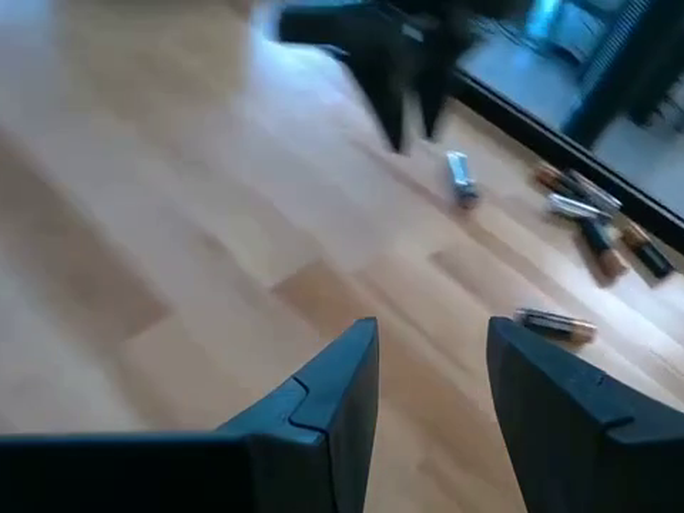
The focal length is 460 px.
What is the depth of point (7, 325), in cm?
20.6
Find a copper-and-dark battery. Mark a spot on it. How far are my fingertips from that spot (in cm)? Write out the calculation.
Where the fingertips would meet: at (440, 335), depth ≈ 10.9 cm
Copper-and-dark battery: at (556, 327), depth ≈ 28.1 cm
Ahead = object depth - fingertip depth = 28.1 - 10.9 = 17.2 cm
Right of the fingertips ≈ 8.7 cm
Down from the fingertips ≈ 2.5 cm
Straight-line distance = sqrt(ahead^2 + right^2 + down^2) = sqrt(17.2^2 + 8.7^2 + 2.5^2) = 19.4 cm
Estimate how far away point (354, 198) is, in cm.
31.8
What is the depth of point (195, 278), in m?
0.246
